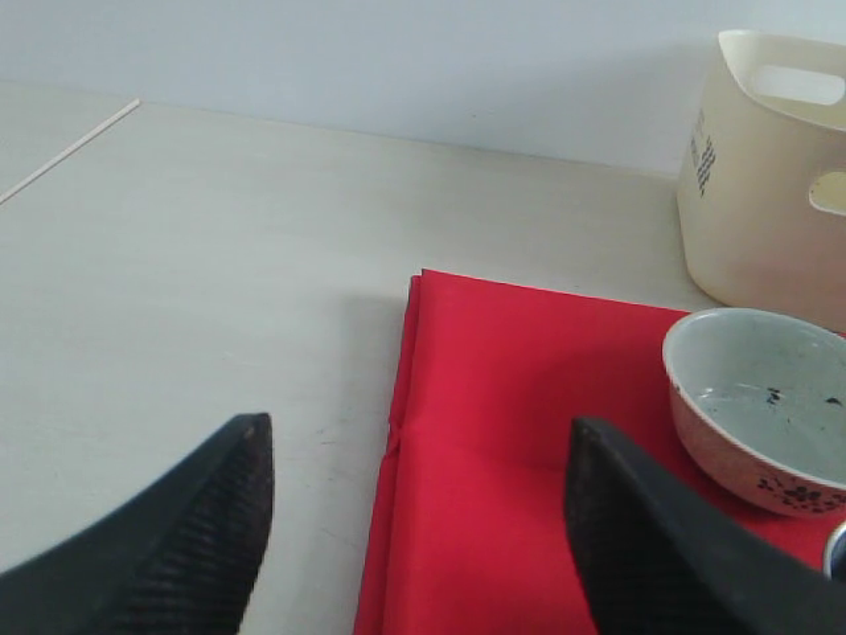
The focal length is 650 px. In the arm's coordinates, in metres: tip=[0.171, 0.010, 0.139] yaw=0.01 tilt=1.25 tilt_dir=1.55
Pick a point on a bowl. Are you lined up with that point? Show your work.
Bowl: pixel (760, 397)
Going straight down, the gripper lands: below the picture
Error right in the picture ≈ 0.201 m
Error up in the picture ≈ 0.173 m
Picture right, in the arm's axes = (cos(yaw), sin(yaw)) = (cos(0.01), sin(0.01)) = (1.000, 0.010)
Picture up, in the arm's axes = (-sin(yaw), cos(yaw)) = (-0.010, 1.000)
Move = error right × picture right + error up × picture up = 0.201 × (1.000, 0.010) + 0.173 × (-0.010, 1.000) = (0.199, 0.175) m
Goal = tip + move = (0.171, 0.010) + (0.199, 0.175) = (0.370, 0.185) m
Distance to move = √(0.199² + 0.175²) = 0.265 m
Lined up (within 0.02 m)? 0.265 ≥ 0.02, so no
